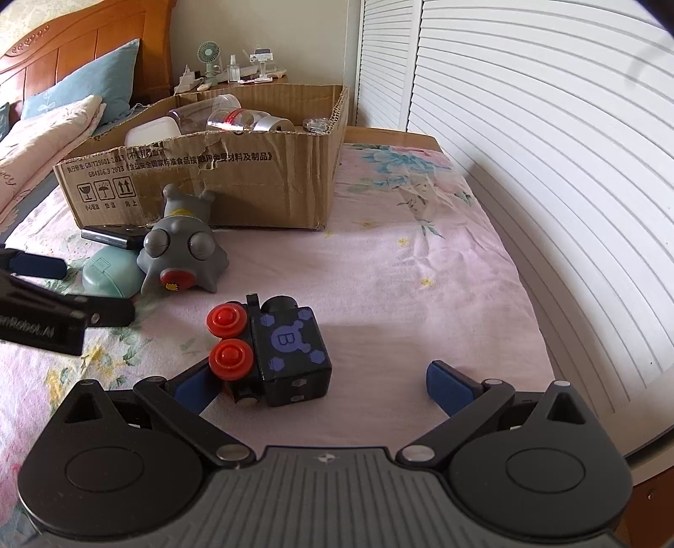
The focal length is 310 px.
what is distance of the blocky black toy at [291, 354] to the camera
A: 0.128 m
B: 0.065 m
A
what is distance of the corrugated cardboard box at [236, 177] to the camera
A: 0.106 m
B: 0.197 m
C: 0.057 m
B
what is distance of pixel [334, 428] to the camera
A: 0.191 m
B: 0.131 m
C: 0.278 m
B
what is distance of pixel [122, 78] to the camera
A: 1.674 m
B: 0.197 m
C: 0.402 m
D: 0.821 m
D
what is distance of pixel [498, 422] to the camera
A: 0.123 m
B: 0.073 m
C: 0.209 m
B
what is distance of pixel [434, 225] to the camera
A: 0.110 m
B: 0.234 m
B
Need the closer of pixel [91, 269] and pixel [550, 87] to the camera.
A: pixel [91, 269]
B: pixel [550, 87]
A
